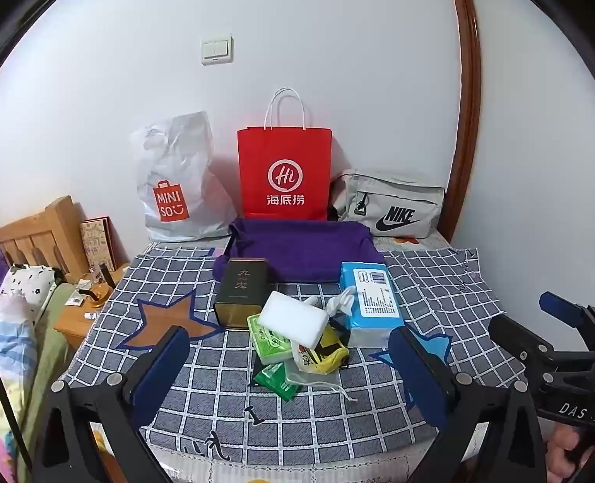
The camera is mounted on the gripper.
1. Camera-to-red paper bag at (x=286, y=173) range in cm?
57.2 cm.
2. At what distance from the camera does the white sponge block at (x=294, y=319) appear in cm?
28.0 cm.
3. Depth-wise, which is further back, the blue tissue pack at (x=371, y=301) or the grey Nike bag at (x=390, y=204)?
The grey Nike bag.
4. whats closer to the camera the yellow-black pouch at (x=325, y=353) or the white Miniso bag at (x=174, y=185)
The yellow-black pouch.
